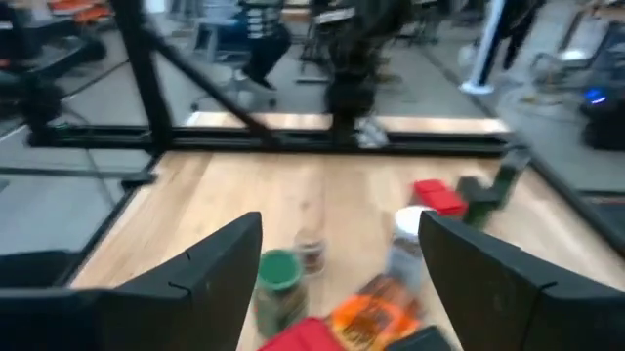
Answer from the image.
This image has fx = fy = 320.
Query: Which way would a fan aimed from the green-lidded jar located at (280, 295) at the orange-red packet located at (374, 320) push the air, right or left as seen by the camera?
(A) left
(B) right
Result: (B) right
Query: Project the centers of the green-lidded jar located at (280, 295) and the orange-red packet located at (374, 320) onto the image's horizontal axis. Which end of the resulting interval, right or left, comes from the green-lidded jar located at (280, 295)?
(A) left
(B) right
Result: (A) left
